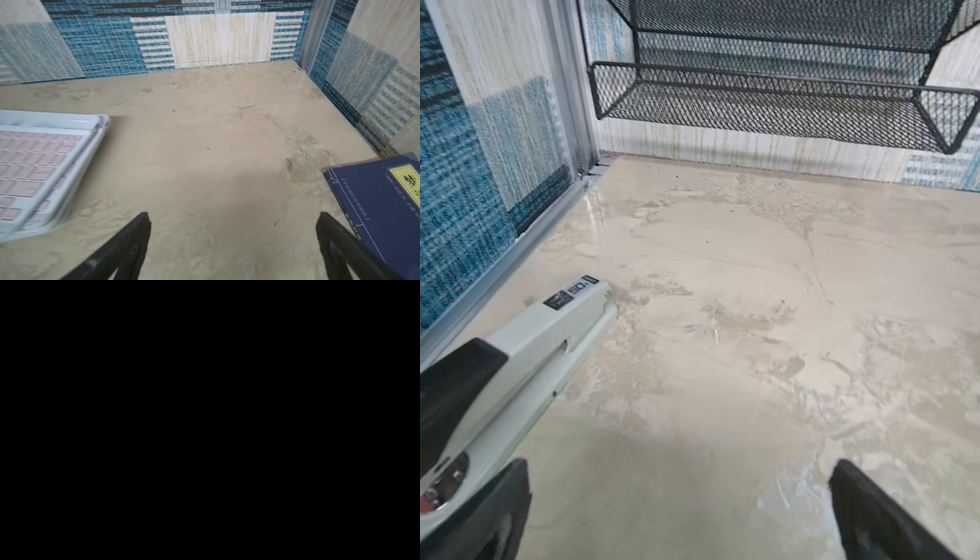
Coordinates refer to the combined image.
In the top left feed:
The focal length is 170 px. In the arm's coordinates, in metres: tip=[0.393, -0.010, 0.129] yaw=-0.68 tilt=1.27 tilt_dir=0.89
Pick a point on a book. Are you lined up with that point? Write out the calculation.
Book: at (403, 213)
Going straight down, the gripper lands at: (234, 267)
Error right in the image ≈ 0.204 m
Error up in the image ≈ 0.049 m
Image right, in the arm's axes = (cos(yaw), sin(yaw)) = (cos(-0.68), sin(-0.68)) = (0.778, -0.629)
Image up, in the arm's axes = (-sin(yaw), cos(yaw)) = (0.629, 0.778)
Move = error right × image right + error up × image up = 0.204 × (0.778, -0.629) + 0.049 × (0.629, 0.778) = (0.190, -0.090) m
Target = tip + move = (0.393, -0.010) + (0.190, -0.090) = (0.583, -0.100) m
Distance to move = √(0.190² + (-0.090)²) = 0.210 m
Lined up (within 0.02 m)? 0.210 ≥ 0.02, so no
